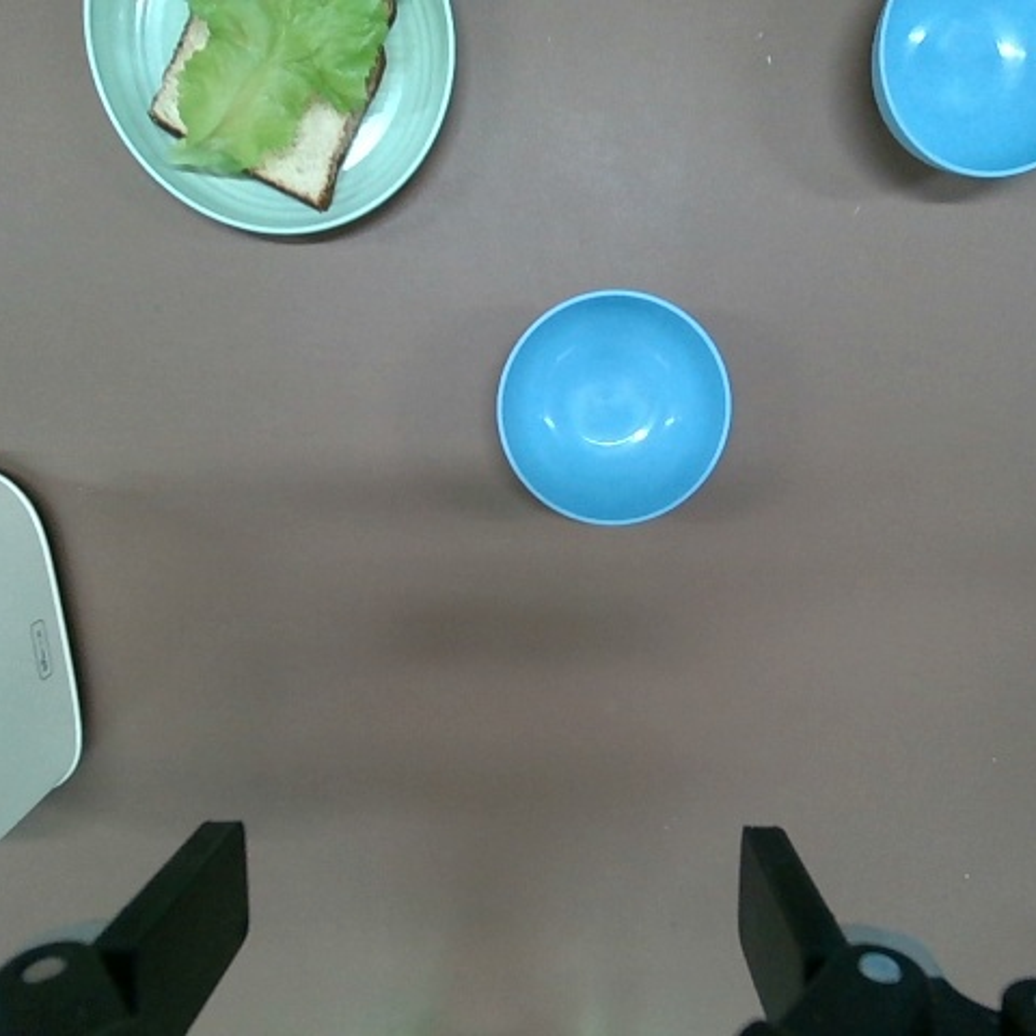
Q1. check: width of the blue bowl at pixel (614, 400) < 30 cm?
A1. yep

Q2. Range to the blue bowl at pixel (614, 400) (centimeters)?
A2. approximately 51.3 cm

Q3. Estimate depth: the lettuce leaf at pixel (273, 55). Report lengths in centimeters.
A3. approximately 44.6 cm

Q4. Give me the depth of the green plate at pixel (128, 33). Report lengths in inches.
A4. approximately 18.1 in

